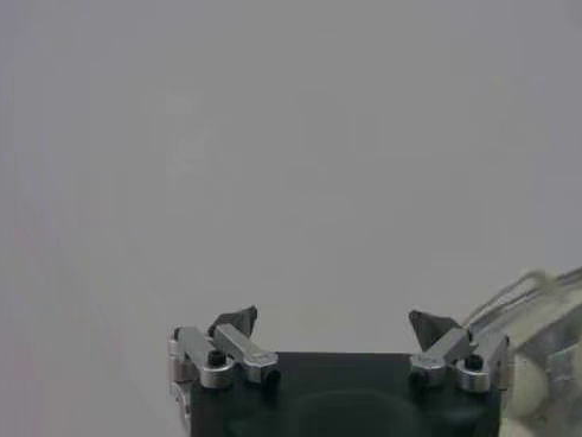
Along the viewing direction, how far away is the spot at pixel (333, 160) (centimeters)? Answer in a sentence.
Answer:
The spot at pixel (333, 160) lies at roughly 57.5 centimeters from the camera.
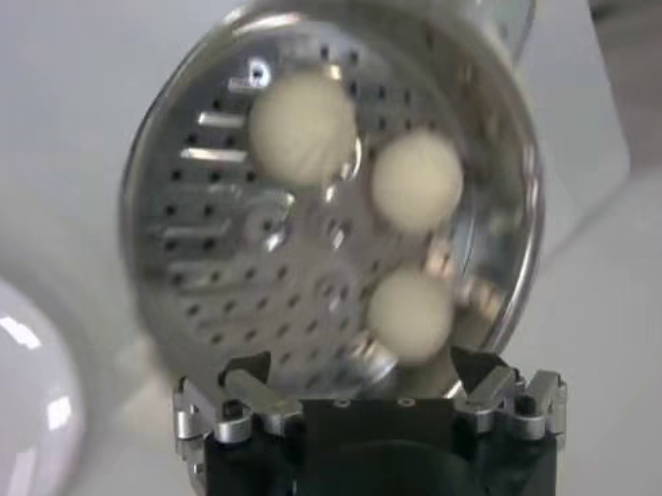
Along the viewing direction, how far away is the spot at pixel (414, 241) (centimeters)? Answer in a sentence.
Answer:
The spot at pixel (414, 241) lies at roughly 36.9 centimeters from the camera.
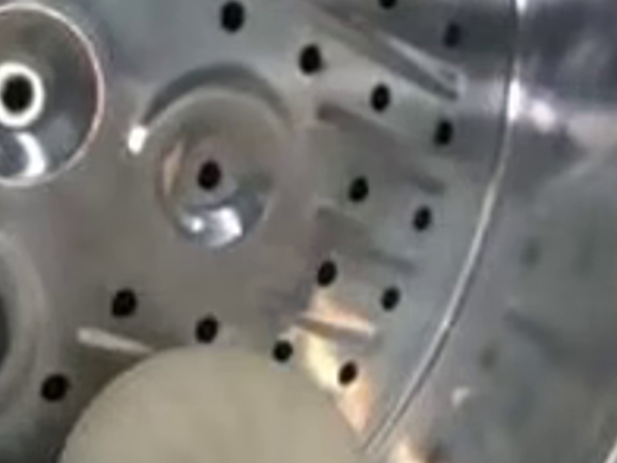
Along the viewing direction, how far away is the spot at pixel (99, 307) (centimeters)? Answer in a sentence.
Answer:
The spot at pixel (99, 307) lies at roughly 22.3 centimeters from the camera.
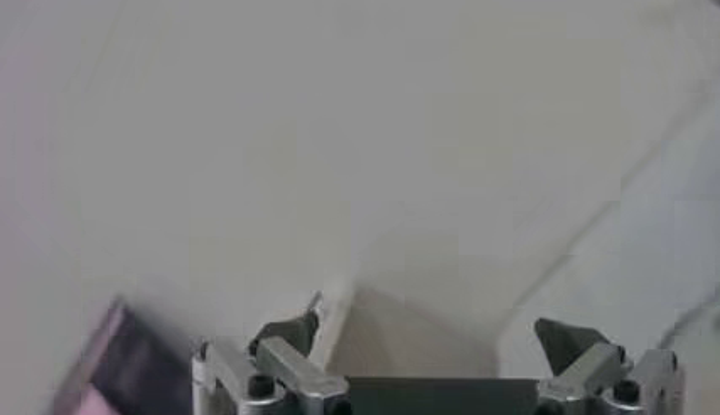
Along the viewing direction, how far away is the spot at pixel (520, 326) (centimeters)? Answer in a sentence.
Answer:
The spot at pixel (520, 326) lies at roughly 68.3 centimeters from the camera.
